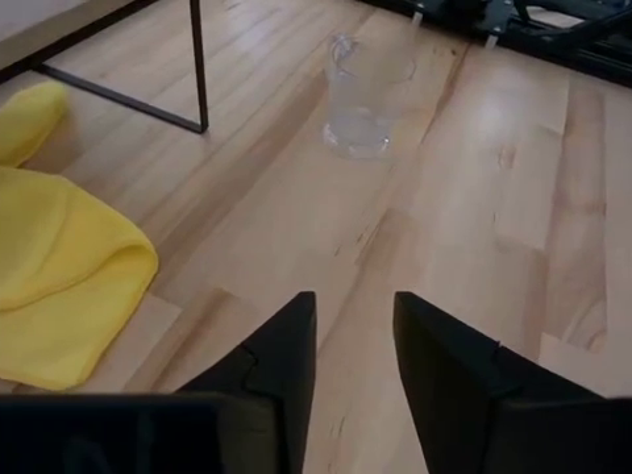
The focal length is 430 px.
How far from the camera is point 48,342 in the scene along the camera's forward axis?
0.800 feet

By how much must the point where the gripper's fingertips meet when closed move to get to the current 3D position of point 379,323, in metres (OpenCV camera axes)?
(0.033, 0.039, 0.183)

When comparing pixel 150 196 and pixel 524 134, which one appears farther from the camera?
pixel 524 134

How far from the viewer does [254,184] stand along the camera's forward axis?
0.362 metres

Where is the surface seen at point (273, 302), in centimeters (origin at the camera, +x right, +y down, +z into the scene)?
(-2.9, 4.5, 29.2)

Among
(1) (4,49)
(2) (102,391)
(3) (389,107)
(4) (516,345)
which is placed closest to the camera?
(1) (4,49)

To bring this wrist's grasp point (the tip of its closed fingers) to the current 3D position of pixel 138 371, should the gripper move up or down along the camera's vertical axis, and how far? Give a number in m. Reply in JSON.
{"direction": "down", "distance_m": 0.059}

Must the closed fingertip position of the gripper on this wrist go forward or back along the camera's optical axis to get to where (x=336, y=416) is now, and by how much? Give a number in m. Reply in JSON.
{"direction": "forward", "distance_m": 0.140}

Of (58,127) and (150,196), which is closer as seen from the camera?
(150,196)

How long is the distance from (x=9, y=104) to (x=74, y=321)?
212 mm

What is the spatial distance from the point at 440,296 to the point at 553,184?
0.647 feet

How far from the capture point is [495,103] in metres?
0.494

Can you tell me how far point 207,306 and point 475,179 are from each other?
273 mm

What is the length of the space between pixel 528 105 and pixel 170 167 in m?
0.411

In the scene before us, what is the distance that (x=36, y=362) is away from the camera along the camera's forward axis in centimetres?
23.4

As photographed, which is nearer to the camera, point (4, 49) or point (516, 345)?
point (4, 49)

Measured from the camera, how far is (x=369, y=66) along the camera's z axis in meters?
0.512

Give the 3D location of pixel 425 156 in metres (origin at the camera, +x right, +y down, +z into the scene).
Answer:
(0.108, -0.079, 0.418)

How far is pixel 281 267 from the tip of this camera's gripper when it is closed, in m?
0.205

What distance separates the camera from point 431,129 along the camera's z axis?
44.6 cm

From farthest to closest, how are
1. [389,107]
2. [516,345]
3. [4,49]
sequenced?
1. [389,107]
2. [516,345]
3. [4,49]

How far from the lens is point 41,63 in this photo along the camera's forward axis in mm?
431

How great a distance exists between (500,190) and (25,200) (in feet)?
1.258

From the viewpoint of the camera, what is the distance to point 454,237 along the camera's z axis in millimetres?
352

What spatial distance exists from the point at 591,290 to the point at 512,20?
0.437 m

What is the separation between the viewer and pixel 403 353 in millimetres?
96

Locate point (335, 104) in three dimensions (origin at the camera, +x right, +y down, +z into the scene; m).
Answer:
(0.020, -0.140, 0.452)
